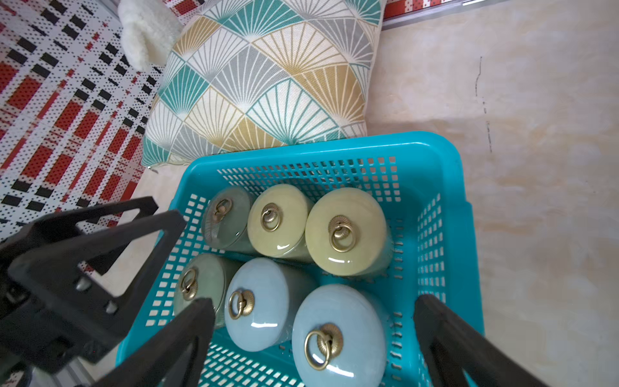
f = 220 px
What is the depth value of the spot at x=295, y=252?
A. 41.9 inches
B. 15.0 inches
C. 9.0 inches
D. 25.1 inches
C. 9.0 inches

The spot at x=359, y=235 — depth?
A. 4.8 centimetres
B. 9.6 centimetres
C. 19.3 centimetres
C. 19.3 centimetres

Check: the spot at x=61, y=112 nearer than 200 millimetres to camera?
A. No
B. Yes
A. No

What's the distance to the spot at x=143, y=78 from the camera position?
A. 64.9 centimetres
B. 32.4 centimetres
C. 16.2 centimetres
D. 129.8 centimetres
A. 64.9 centimetres

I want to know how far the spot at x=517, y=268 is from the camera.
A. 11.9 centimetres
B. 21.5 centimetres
B. 21.5 centimetres

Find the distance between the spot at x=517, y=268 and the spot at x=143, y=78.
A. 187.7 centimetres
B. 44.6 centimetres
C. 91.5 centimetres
C. 91.5 centimetres

